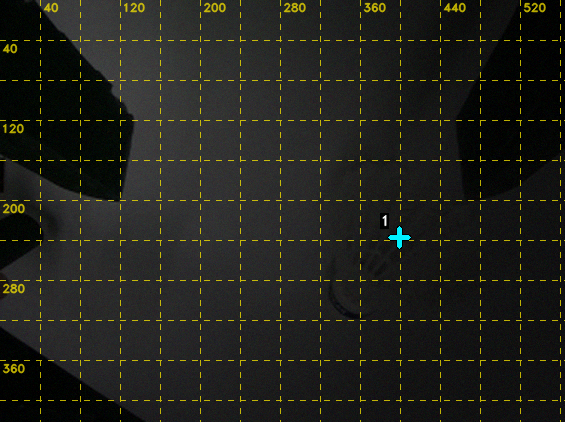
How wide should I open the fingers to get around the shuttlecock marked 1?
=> Roughly 68 millimeters
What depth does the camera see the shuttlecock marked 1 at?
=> Roughly 184 millimeters
